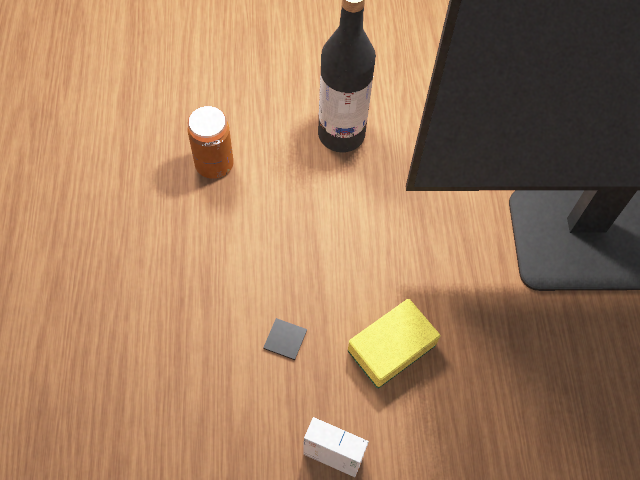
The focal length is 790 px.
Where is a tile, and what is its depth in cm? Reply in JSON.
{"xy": [285, 339], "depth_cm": 109.2}
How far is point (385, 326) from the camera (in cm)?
106.7
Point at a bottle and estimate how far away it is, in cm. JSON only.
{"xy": [346, 81], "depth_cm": 108.7}
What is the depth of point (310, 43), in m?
1.343
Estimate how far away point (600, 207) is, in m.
1.109
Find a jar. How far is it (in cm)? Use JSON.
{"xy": [210, 142], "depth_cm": 112.9}
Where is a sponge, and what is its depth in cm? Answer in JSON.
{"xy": [393, 343], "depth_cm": 105.6}
